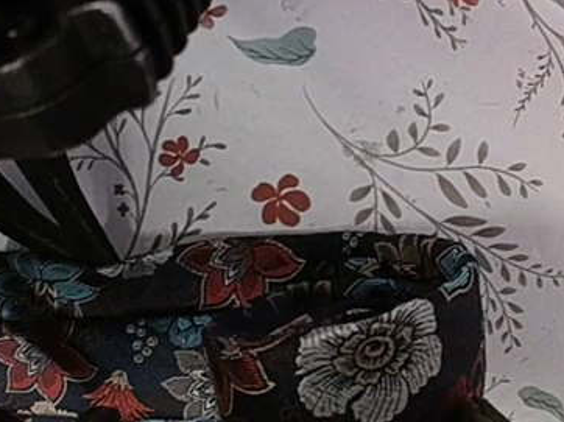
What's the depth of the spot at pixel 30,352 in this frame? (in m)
Somewhere near 0.155 metres.
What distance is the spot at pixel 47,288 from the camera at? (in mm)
About 158 millimetres from the camera.
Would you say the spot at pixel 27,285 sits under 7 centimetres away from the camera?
no
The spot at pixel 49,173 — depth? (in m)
0.134 metres, roughly.
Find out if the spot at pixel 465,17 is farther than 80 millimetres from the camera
yes
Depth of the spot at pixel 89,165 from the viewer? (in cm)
Somewhere near 16.9 centimetres.
